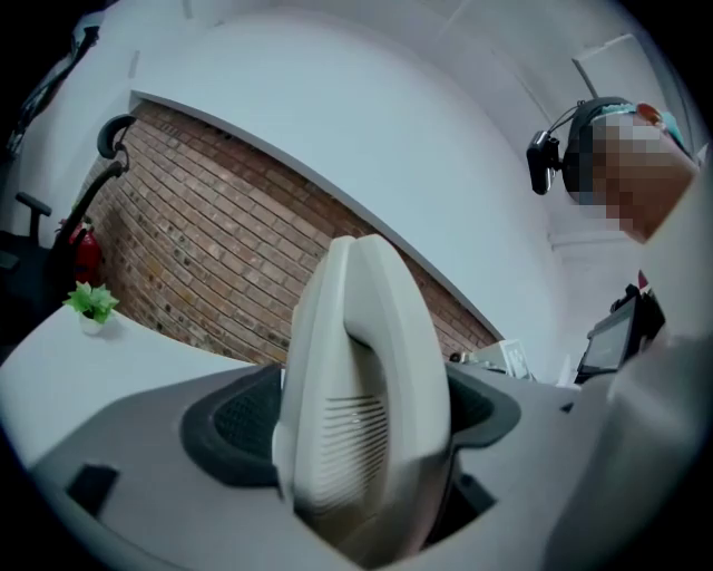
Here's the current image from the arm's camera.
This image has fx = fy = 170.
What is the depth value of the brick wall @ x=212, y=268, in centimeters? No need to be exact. I'd say 57 cm.
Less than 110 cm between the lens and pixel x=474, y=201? yes
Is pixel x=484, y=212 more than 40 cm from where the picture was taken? yes
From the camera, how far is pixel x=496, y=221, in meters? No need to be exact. About 0.82 m.
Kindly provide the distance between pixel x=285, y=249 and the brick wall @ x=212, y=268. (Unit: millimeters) Somewhere around 327 mm.
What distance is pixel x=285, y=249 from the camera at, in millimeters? Roughly 655 mm from the viewpoint.
